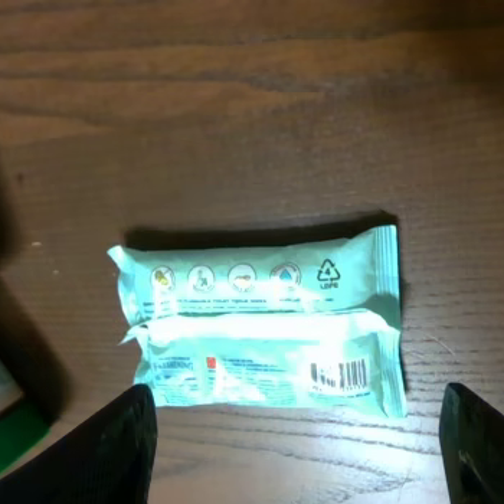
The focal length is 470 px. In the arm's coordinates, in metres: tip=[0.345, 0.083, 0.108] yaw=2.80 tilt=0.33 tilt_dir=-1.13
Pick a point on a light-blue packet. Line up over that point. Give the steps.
Light-blue packet: at (262, 321)
Going straight down, the gripper lands at: (351, 294)
Gap right in the picture ≈ -0.037 m
Gap up in the picture ≈ -0.014 m
Picture right, in the arm's axes = (cos(yaw), sin(yaw)) = (cos(2.80), sin(2.80)) = (-0.942, 0.335)
Picture up, in the arm's axes = (-sin(yaw), cos(yaw)) = (-0.335, -0.942)
Move = gap right × picture right + gap up × picture up = -0.037 × (-0.942, 0.335) + (-0.014) × (-0.335, -0.942) = (0.040, 0.001) m
Goal = tip + move = (0.345, 0.083) + (0.040, 0.001) = (0.385, 0.084) m
Length of the move = √(0.040² + 0.001²) = 0.040 m
Already lined up (within 0.02 m)? 0.040 ≥ 0.02, so no
